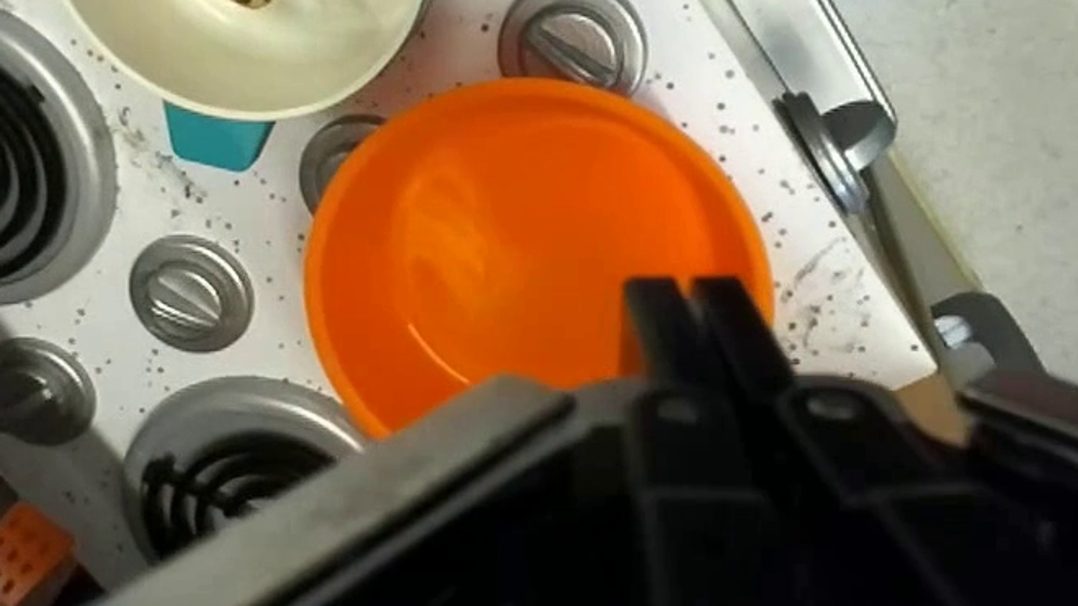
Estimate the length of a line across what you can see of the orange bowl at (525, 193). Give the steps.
Real span ≈ 15.5 cm
Opposite edges: (306, 295), (727, 180)
Apparent span = √((727 - 306)² + (295 - 180)²) = 436 px
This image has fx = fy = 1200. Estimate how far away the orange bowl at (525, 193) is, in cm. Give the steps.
Depth = focal length × real span / apparent span = 1200 × 15.5 / 436 = 42.7 cm
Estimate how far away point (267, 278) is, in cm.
50.3
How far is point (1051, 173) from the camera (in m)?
1.008
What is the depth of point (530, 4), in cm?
43.0
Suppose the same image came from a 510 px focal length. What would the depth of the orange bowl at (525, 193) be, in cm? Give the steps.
Depth = focal length × real span / apparent span = 510 × 15.5 / 436 = 18.1 cm
